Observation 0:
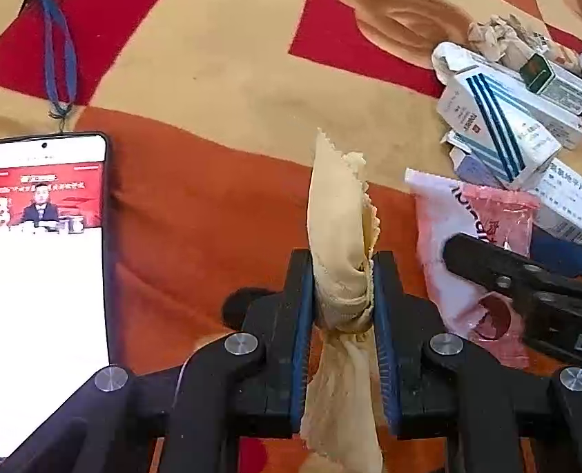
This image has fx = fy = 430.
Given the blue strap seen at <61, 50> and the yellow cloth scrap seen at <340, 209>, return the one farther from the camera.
the blue strap
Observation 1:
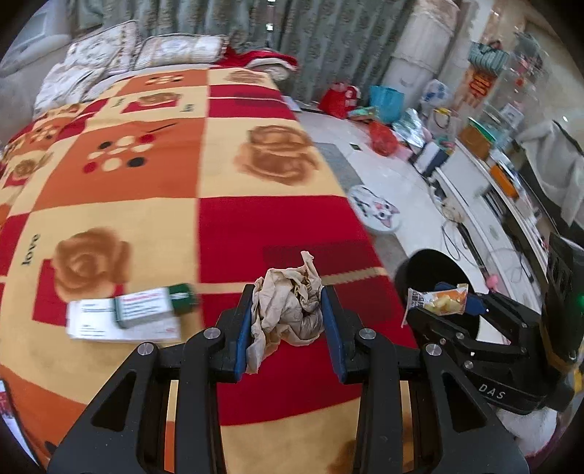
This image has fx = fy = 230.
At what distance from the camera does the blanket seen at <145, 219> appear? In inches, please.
around 9.4 inches
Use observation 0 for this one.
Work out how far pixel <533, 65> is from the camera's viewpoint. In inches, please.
around 9.6 inches
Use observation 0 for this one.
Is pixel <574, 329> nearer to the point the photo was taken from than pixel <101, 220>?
yes
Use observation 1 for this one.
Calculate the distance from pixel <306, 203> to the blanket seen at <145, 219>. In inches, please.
around 8.7 inches
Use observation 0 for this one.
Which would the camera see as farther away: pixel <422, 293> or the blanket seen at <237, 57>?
the blanket seen at <237, 57>
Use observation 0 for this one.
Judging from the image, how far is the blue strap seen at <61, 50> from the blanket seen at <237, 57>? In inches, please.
around 4.6 inches
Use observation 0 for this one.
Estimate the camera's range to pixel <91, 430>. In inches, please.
around 2.5 inches
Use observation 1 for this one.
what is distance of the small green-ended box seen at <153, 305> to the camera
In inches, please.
around 6.0 inches
